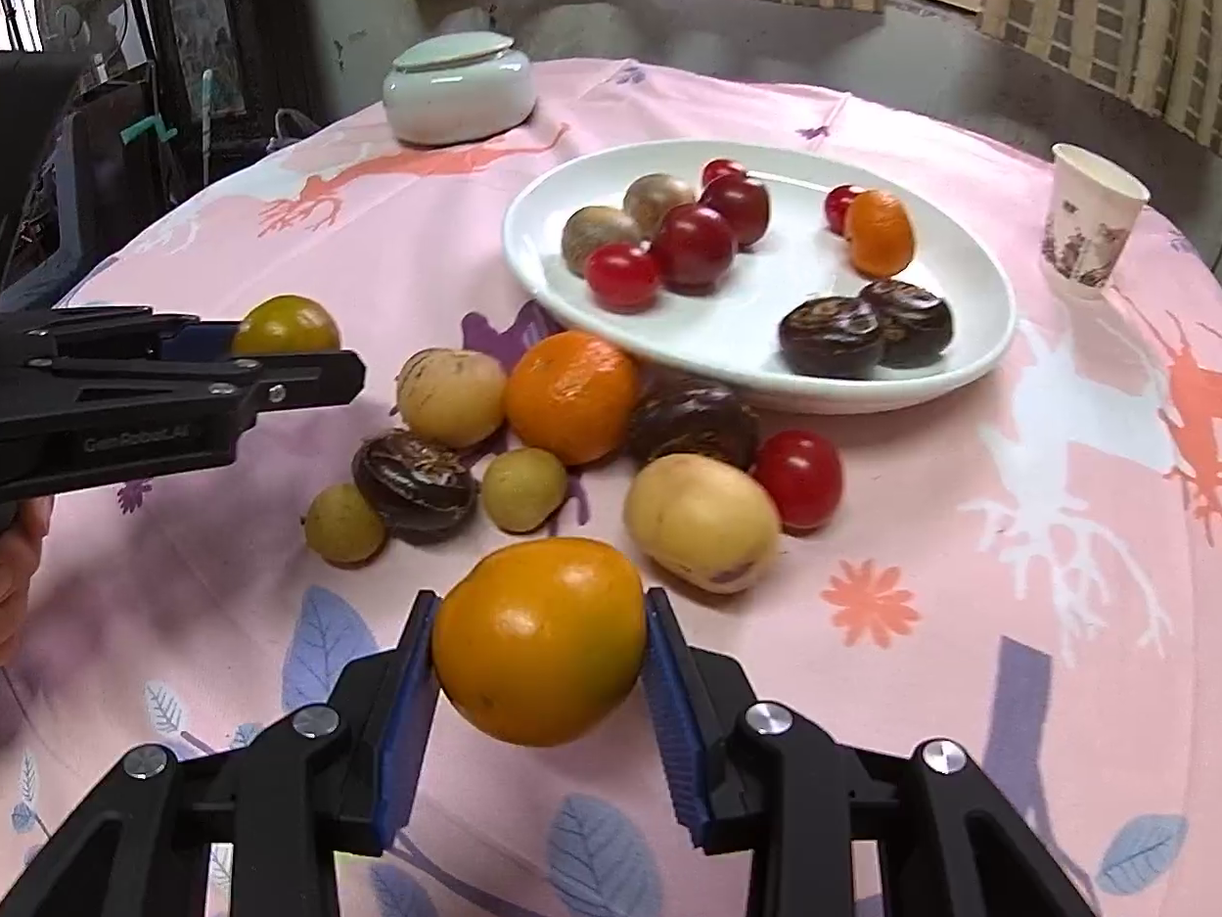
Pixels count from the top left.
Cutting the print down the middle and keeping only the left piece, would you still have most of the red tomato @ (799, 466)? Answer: no
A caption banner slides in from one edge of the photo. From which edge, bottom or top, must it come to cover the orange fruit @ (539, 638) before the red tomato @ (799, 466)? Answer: bottom
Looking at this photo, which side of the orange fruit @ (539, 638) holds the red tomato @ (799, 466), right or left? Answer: right
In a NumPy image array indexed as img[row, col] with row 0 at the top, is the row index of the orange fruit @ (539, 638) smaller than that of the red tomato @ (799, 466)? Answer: no
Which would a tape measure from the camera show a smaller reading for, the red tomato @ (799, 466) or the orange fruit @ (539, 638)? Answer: the orange fruit
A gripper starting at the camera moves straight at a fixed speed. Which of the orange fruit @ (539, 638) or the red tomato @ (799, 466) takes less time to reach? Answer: the orange fruit
